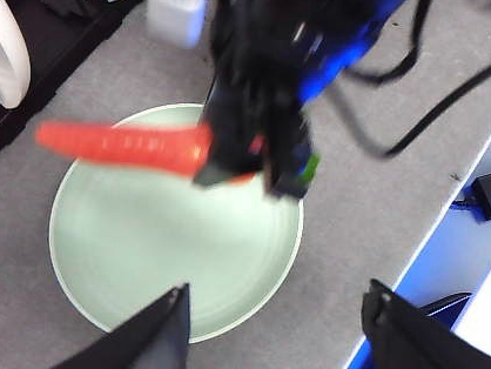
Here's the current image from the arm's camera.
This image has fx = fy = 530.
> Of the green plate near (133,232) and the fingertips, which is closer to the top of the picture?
The green plate near (133,232)
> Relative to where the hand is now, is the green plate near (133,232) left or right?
Left
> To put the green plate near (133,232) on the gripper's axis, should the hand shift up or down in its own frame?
Down
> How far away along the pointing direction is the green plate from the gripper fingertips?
Approx. 11.1 in
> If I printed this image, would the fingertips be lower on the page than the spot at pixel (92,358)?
No
